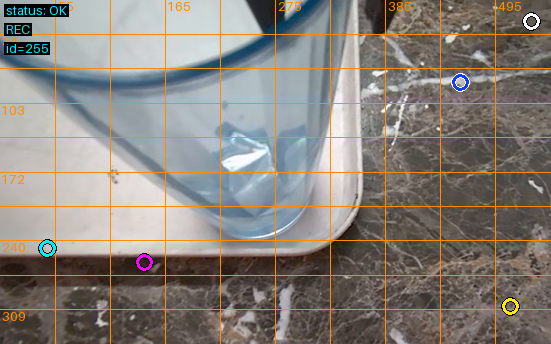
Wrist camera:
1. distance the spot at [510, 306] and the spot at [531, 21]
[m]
0.163
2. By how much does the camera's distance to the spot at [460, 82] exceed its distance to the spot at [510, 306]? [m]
0.051
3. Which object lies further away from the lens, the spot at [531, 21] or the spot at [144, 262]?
spot at [531, 21]
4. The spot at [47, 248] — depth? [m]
0.210
